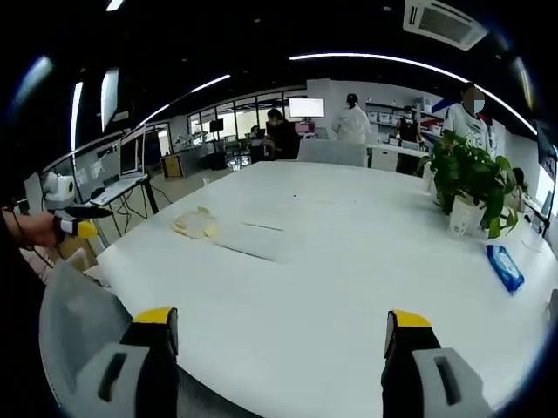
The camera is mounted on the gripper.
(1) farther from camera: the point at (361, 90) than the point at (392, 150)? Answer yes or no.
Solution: Yes
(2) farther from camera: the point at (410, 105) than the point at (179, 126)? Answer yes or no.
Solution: No
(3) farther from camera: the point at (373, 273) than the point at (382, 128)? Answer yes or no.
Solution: No
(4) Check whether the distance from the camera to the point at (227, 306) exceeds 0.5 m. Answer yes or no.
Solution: No
